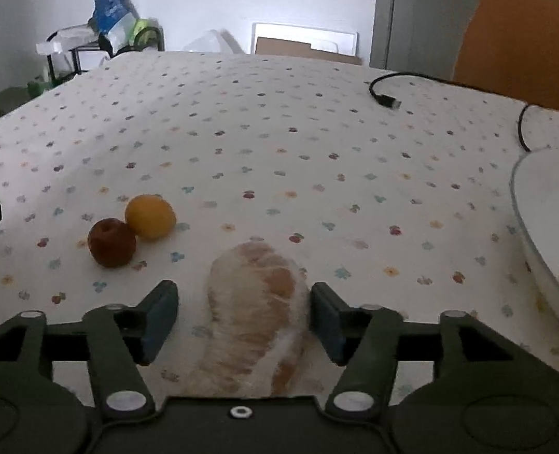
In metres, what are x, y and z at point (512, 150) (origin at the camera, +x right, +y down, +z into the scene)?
(0.208, -0.063, 0.293)

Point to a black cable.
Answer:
[386,99]

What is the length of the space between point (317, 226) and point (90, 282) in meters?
0.12

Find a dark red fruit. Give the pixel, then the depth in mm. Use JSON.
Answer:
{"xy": [112, 243], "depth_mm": 170}

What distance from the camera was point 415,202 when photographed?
22.9 cm

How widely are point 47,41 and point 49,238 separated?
193.9 cm

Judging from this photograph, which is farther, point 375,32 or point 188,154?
point 375,32

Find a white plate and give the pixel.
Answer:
[541, 254]

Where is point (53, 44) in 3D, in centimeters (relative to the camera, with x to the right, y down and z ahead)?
(-109.8, -88.8, 150.2)

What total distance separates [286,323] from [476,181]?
201mm

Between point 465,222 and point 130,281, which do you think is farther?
point 465,222

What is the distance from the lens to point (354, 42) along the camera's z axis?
144.8 cm

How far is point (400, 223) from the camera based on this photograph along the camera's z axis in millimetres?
214

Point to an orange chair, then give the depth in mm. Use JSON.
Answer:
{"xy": [541, 52], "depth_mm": 489}

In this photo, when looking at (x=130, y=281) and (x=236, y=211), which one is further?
(x=236, y=211)

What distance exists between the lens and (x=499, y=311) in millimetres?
166

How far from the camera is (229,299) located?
0.424 ft

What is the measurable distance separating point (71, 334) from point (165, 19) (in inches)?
74.15

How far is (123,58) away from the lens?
448 mm

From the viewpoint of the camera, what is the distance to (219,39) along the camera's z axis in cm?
145.5

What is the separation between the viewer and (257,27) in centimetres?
151.4
